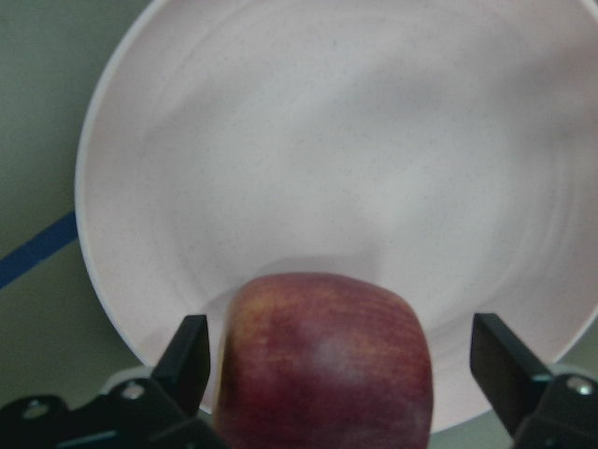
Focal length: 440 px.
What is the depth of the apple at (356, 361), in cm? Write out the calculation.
True size ≈ 6.0 cm
Endpoints: (221, 361), (430, 361)
Size in pixels = 430 - 221 = 209 px
Depth = focal length · true size / size in pixels = 440 · 6.0 / 209 = 12.6 cm
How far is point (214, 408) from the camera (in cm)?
12.5
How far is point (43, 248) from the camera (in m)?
0.171
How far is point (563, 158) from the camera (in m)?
0.162
